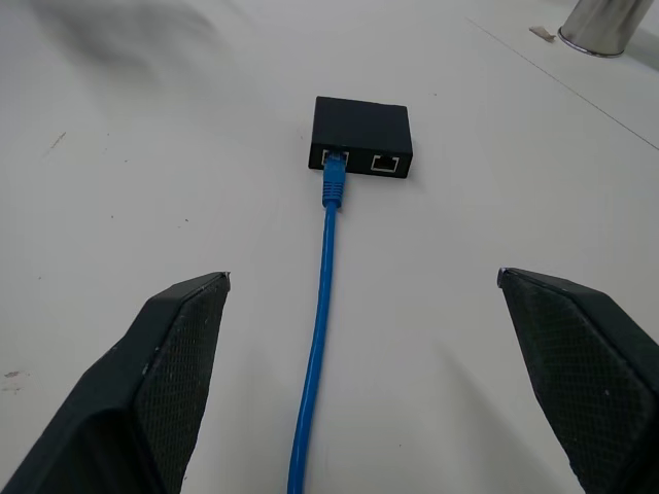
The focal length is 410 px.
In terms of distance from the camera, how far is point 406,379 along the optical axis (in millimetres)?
151

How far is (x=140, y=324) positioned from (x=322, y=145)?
15.9 centimetres

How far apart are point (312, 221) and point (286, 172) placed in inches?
1.45

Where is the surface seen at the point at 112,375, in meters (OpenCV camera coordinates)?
(-0.032, 0.019, 0.060)

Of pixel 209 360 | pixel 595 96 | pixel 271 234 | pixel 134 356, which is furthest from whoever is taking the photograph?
pixel 595 96

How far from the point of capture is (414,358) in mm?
156

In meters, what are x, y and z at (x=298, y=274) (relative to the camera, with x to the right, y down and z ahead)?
(-0.011, 0.012, 0.178)

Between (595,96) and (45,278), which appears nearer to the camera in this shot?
(45,278)

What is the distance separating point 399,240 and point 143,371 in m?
0.151

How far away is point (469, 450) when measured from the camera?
135 millimetres

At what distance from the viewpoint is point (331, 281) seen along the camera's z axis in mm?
172

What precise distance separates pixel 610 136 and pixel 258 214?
252 mm

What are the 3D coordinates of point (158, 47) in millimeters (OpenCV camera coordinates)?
(-116, -140, 282)

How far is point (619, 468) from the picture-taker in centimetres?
6.1

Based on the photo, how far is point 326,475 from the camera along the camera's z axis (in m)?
0.128

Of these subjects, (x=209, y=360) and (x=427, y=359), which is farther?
(x=427, y=359)

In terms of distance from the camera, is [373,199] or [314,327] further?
[373,199]

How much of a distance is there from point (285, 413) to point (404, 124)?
0.164 meters

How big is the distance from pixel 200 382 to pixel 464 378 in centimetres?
10.8

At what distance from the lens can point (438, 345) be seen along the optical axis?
16.0 centimetres

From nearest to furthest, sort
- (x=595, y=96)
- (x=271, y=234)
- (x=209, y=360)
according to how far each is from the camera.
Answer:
(x=209, y=360)
(x=271, y=234)
(x=595, y=96)

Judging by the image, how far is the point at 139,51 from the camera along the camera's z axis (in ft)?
0.908

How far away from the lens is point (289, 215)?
200 mm
